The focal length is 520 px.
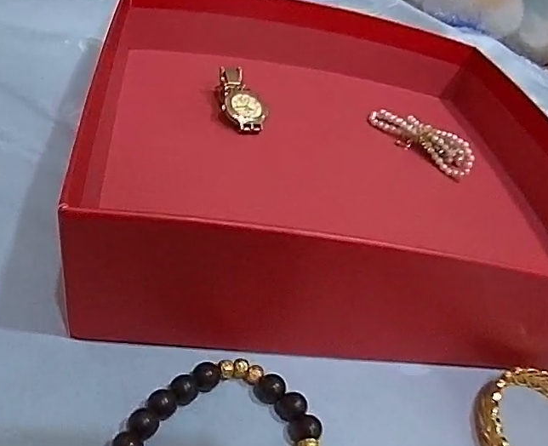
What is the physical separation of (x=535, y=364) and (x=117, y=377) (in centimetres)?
15.3

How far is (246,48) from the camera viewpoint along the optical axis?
13.14 inches

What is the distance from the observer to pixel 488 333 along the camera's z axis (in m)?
0.161

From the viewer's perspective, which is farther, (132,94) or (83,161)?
(132,94)

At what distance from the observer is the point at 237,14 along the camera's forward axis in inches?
12.55

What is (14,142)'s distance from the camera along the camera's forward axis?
21.7 cm

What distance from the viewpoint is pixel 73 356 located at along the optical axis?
5.45 inches

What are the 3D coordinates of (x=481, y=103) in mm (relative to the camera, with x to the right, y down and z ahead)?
(146, -88, 342)

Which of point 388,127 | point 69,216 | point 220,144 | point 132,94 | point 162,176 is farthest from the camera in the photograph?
point 388,127

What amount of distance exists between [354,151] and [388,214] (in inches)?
2.04

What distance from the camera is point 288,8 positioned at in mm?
320

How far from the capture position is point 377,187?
253mm

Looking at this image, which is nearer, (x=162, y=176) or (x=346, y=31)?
(x=162, y=176)

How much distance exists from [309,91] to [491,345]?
0.202 m

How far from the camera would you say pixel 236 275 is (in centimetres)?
13.3

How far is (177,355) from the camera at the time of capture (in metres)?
0.148

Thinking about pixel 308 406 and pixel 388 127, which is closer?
pixel 308 406

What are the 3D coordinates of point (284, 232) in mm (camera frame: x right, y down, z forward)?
(3, 2, 126)

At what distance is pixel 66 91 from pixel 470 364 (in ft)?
0.762

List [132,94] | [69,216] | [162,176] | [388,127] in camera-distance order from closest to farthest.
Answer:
[69,216] → [162,176] → [132,94] → [388,127]

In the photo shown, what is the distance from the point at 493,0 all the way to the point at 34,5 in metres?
0.410

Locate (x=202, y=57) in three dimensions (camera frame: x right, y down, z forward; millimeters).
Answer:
(-41, -108, 326)

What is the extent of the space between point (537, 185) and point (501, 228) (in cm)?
5.2
